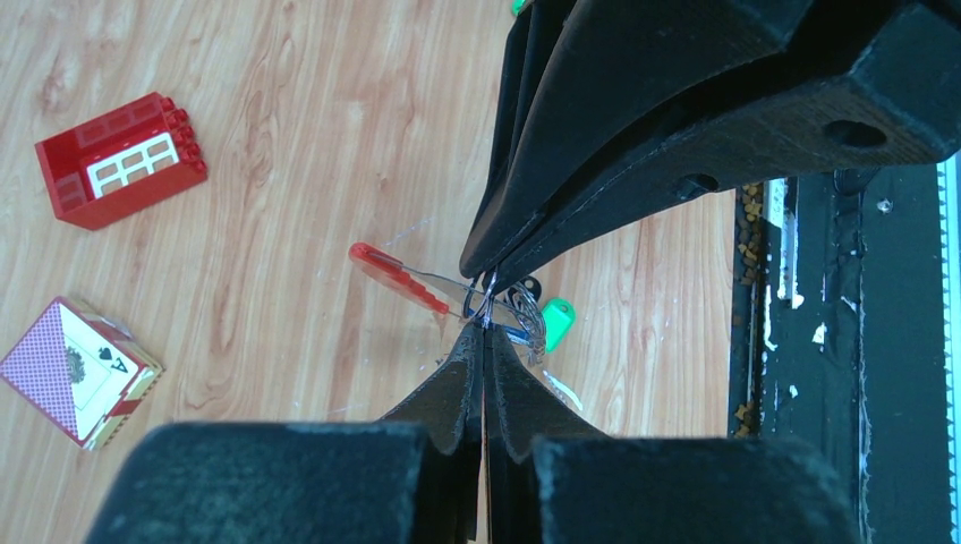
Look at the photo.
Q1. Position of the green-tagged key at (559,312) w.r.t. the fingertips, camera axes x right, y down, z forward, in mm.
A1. (49, 7, 185)

